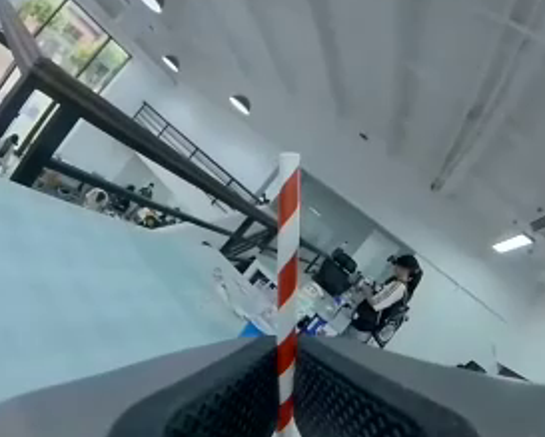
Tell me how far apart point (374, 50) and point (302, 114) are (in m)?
3.042

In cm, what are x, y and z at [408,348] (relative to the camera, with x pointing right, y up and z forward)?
(254.6, -252.1, 528.5)

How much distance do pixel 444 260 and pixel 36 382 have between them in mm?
6227

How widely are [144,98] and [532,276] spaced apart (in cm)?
933.2

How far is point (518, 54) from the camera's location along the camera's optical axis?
2072 millimetres

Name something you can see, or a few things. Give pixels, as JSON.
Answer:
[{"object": "red-and-white straw", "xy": [286, 284]}]

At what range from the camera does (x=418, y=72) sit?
3347mm

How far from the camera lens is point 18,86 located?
60.3cm

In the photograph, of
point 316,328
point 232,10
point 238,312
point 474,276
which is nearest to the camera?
point 238,312

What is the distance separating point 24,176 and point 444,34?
360.8 cm

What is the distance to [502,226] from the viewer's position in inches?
194.25

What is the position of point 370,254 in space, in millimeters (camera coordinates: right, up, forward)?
(2009, -764, 6056)

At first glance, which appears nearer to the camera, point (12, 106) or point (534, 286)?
point (12, 106)

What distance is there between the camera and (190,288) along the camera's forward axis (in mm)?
910

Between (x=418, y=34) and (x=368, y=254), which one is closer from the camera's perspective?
(x=418, y=34)

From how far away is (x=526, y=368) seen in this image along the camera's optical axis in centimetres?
374.1

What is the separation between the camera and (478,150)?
3692 mm

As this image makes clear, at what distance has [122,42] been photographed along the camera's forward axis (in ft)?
20.043
